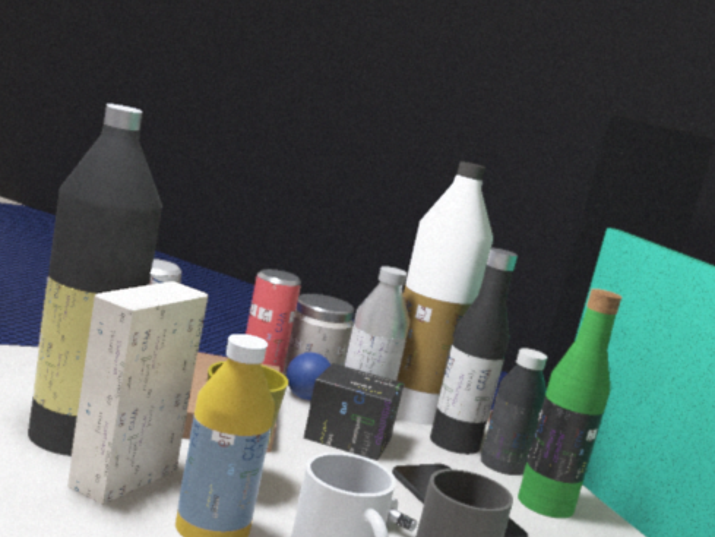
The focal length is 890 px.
closer to camera: the box at (353,411) or the bottle at (91,264)? -> The bottle
So how far is the bottle at (91,264) from the ball at (306,373)? -> ~33.8 centimeters
Please tell me whether the surface at (139,182) or the surface at (651,357) is farther from the camera. -> The surface at (651,357)
Work out how far the ball at (306,373) is from the camera's viewpoint. -> ~102.9 centimeters
Figure out whether the surface at (364,350) or the surface at (617,379) is nearer the camera. -> The surface at (364,350)
Along the viewing direction, how far away is the surface at (85,464)? -> ~73.6 centimeters
If I drew a straight line from the surface at (100,305) to the box at (353,411), how long would it be? -> ~31.7 centimeters
